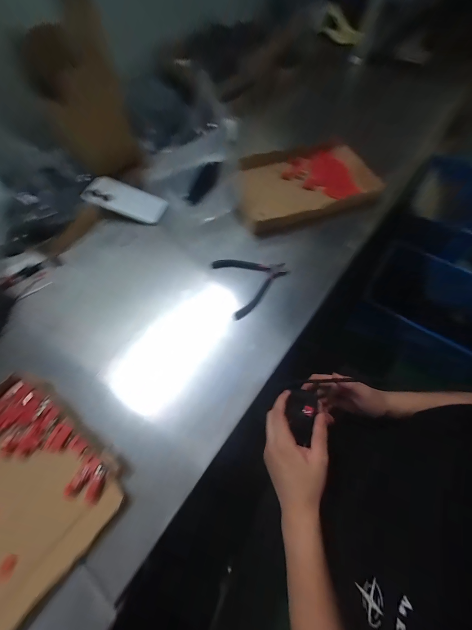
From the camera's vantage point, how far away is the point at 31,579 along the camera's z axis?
31.3 cm

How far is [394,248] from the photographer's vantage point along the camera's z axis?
1.209 metres

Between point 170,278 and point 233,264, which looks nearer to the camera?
point 233,264

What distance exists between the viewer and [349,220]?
1.685ft

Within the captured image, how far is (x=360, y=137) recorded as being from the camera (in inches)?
41.04

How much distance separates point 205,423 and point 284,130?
4.292ft

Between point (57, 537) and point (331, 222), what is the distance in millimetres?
730

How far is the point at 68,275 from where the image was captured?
505 millimetres

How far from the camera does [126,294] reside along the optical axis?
56.1cm

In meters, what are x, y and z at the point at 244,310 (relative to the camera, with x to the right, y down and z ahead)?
(0.016, -0.008, 0.429)

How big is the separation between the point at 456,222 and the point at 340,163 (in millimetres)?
1361

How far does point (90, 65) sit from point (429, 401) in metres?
0.855

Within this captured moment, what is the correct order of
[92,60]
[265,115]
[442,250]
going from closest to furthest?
[92,60] < [265,115] < [442,250]

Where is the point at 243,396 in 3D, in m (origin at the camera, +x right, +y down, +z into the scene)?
(0.019, 0.210, 0.610)

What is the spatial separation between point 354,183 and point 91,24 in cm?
59.2

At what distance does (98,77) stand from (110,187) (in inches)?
7.54

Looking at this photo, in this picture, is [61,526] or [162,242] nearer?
[61,526]

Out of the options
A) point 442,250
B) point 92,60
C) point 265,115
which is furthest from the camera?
point 442,250

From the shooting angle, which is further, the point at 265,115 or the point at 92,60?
the point at 265,115

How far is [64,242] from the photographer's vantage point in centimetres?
50.9

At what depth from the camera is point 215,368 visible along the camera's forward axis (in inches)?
24.44

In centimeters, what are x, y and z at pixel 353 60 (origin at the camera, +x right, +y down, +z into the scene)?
(45.5, -98.1, 91.3)

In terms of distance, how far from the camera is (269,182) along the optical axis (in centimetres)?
57.9
